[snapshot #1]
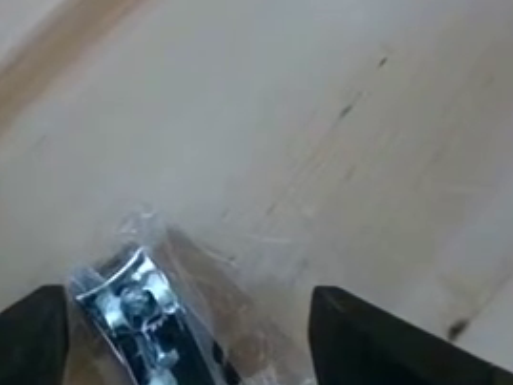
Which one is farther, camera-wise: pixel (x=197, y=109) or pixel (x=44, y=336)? Pixel (x=197, y=109).
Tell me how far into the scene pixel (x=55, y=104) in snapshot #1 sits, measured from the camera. That's 104 mm.
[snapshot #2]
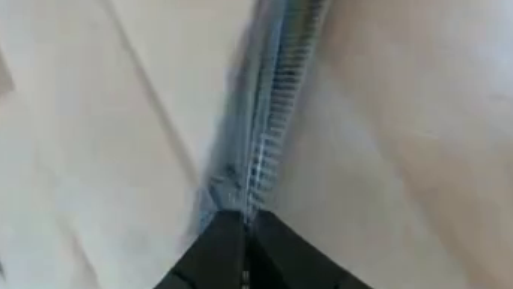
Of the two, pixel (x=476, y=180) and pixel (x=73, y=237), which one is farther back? Pixel (x=73, y=237) is more distant.
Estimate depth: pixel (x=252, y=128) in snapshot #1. It's 117 mm away.
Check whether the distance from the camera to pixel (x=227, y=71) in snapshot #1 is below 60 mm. no
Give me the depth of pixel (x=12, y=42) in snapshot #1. Estimated at 102 mm.
